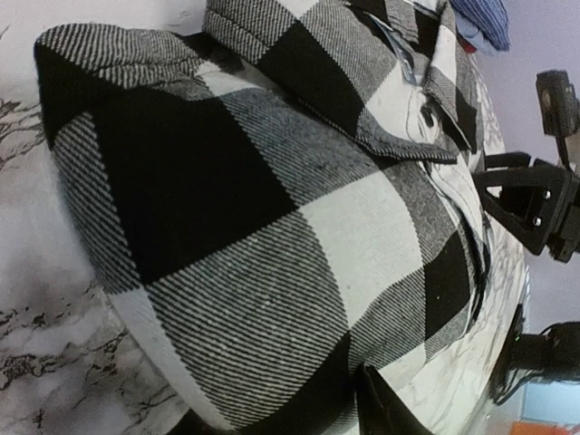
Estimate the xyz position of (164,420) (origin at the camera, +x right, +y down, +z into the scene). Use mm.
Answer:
(-49, 74, 91)

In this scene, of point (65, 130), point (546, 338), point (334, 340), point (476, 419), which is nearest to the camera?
point (65, 130)

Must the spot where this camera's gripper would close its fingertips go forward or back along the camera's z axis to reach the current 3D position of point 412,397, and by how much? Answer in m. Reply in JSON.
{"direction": "forward", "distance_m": 0.099}

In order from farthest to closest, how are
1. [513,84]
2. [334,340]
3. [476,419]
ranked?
[513,84]
[476,419]
[334,340]

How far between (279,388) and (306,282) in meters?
0.027

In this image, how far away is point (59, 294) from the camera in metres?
0.076

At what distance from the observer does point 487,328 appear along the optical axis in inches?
12.02

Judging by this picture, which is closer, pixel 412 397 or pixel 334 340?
pixel 334 340

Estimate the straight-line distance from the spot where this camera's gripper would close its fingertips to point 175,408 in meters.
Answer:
0.049

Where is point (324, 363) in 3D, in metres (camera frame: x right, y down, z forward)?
(0.008, 0.037, 0.075)

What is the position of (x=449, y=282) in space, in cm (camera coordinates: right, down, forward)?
(5.9, 2.3, 10.7)

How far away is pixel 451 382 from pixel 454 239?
0.692ft

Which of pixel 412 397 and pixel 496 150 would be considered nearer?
pixel 412 397

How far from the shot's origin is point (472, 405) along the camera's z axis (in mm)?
283

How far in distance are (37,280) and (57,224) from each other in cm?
1.9

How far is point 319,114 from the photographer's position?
0.306ft

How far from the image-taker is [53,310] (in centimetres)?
7.4

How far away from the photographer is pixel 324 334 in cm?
7.5

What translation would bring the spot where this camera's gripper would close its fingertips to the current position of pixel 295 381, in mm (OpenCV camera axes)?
(-1, -14, -24)

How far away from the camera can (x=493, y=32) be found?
252 mm

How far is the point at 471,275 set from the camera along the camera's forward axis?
0.118 metres

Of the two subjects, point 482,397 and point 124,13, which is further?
point 482,397

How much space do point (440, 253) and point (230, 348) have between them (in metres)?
0.081

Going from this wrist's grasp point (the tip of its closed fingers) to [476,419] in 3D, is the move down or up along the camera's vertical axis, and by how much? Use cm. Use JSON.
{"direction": "down", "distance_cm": 20.3}

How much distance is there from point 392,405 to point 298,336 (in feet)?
0.101

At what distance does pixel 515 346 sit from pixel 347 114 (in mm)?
487

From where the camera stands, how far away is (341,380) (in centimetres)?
8.0
